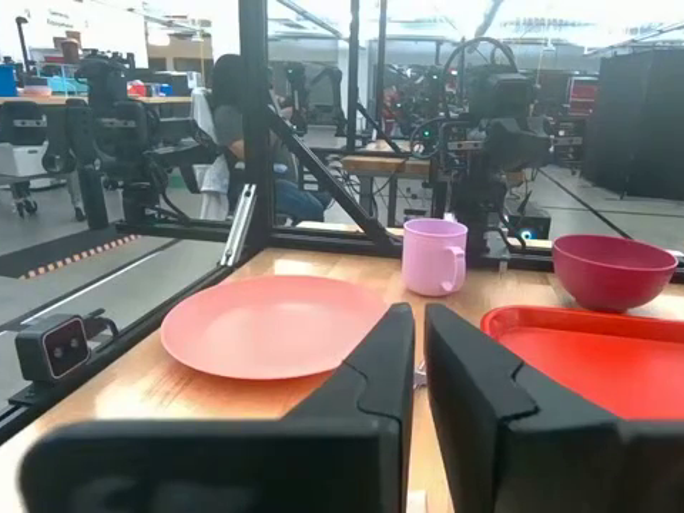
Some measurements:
please estimate depth for the spot at pixel (86,382) Answer: 44.1 centimetres.
How far off is the spot at pixel (680,36) from whoever took this picture? Answer: 460.2 centimetres.
How far from the spot at pixel (372,220) is the spot at pixel (680,36)? Answer: 572.2 centimetres.
What's the distance from my viewpoint to the spot at pixel (248,268)? Answer: 73.7 centimetres.
From the camera, how far is the spot at pixel (372,220)? Answer: 78.3 centimetres.
Depth of the spot at pixel (679,124) from the viewer? Answer: 452.9 centimetres.
Does the gap between the lens and the spot at pixel (488,344) exceed 10 centimetres? True or false? Answer: False.
